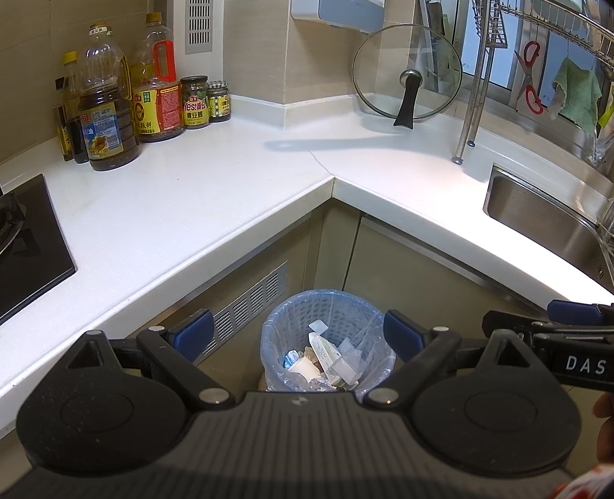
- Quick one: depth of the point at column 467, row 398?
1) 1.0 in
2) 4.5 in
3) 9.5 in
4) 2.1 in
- 4
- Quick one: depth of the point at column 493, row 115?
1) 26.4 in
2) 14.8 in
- 1
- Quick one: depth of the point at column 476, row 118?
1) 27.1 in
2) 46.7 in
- 1
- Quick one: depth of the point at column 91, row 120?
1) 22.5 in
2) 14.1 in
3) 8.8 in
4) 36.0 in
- 2
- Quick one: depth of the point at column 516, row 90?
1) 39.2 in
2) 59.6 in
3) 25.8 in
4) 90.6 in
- 3
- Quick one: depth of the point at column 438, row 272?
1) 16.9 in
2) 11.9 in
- 1
